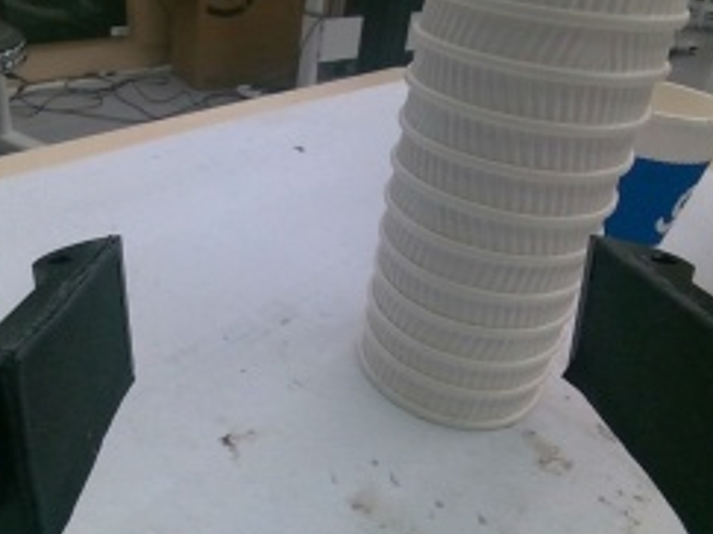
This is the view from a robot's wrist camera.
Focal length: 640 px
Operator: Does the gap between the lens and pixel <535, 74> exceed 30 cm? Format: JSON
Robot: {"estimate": false}
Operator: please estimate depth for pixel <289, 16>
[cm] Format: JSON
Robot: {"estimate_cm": 270.3}
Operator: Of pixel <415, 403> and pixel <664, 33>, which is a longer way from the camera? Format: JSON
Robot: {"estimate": "pixel <415, 403>"}
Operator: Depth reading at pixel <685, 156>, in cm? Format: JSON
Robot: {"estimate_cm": 29.7}
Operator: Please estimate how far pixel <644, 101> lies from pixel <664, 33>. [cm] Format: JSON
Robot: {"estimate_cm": 1.9}
